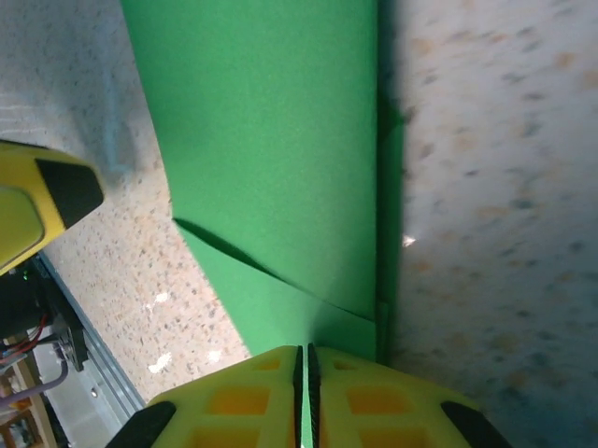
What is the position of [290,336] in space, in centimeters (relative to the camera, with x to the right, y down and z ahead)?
(-0.3, 3.2, 10.8)

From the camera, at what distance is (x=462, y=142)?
0.204 ft

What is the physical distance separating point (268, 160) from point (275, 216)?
15 mm

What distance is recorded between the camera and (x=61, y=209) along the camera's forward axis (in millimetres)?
143

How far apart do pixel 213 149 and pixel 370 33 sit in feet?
0.199

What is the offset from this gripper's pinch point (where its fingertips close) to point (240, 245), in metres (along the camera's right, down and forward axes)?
(-0.020, -0.029, 0.022)

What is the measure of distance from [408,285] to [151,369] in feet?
0.646

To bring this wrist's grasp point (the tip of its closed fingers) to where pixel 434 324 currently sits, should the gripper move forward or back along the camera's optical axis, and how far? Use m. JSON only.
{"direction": "back", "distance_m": 0.017}

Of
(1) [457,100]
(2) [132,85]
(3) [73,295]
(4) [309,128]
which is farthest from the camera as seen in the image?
(3) [73,295]

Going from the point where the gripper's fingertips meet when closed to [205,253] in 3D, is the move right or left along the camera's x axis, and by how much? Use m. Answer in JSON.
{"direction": "left", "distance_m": 0.036}

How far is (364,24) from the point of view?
0.066 metres

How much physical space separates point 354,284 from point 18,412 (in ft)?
5.862

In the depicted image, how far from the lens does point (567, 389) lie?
0.200 ft

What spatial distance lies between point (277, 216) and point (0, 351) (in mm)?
415

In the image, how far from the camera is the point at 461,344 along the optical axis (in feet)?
0.238

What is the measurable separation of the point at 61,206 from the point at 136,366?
0.469 ft

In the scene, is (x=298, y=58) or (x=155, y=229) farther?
(x=155, y=229)

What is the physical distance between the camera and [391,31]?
6.5 cm

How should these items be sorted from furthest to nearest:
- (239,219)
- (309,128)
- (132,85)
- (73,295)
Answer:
(73,295), (132,85), (239,219), (309,128)

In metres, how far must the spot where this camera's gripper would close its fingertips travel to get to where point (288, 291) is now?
0.020

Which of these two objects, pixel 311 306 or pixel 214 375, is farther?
pixel 311 306

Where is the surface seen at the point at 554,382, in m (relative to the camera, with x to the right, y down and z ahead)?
(0.044, 0.027, 0.062)

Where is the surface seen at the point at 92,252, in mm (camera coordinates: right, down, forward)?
(-139, 17, 243)

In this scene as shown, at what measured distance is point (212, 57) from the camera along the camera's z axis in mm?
99

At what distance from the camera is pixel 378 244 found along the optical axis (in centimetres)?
8.0

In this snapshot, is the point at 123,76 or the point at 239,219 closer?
the point at 239,219

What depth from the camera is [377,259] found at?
0.081 metres
